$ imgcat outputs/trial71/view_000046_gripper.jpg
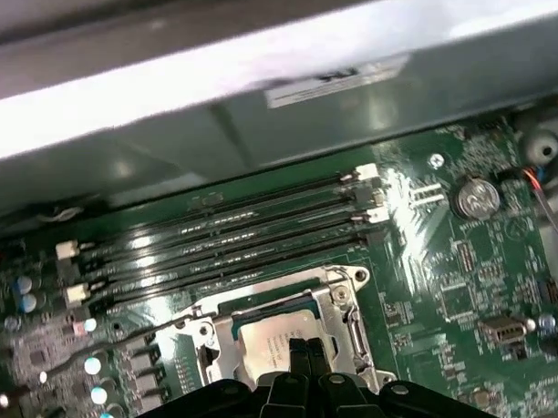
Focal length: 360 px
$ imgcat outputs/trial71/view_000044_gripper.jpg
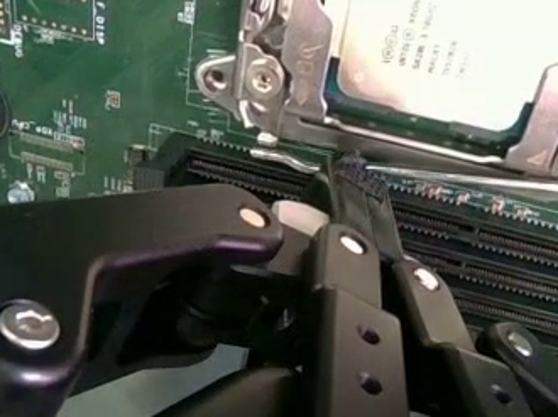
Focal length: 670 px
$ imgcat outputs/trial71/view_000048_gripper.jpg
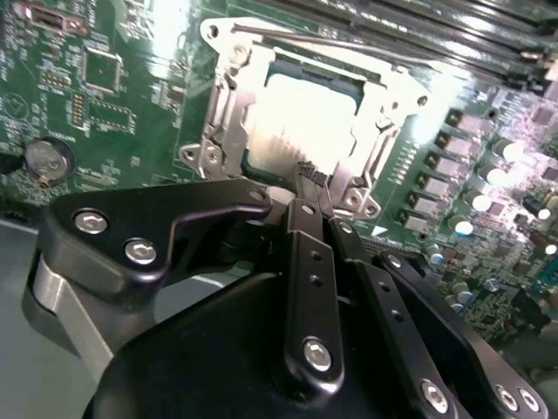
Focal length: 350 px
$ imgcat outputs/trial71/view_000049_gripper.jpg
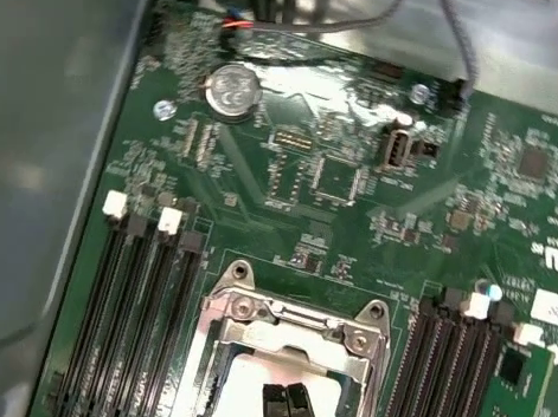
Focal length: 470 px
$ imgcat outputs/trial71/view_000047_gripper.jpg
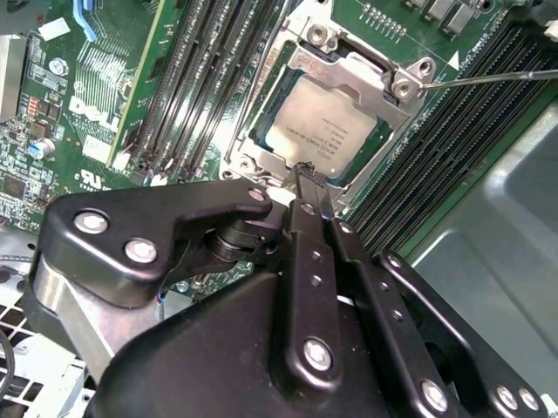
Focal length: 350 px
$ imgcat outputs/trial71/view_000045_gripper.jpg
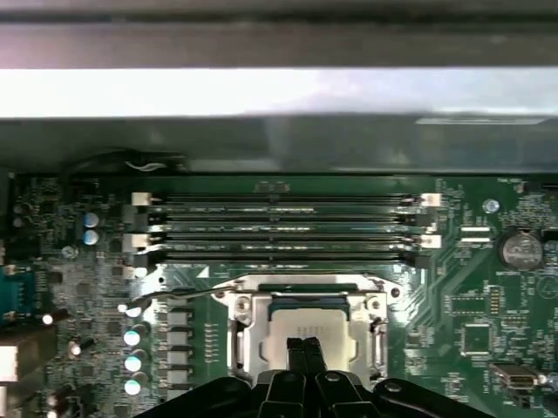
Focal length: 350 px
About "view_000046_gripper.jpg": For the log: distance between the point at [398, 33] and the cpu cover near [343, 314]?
14.1 centimeters.
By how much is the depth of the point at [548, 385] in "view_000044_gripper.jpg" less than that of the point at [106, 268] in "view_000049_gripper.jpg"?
6.4 centimeters.
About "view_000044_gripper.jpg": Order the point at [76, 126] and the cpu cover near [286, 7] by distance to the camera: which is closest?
The cpu cover near [286, 7].
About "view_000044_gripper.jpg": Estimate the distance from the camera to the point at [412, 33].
13.3 centimeters.
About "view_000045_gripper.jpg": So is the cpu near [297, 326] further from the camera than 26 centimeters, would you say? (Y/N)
N.
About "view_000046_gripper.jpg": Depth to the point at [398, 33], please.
6.5 centimeters.
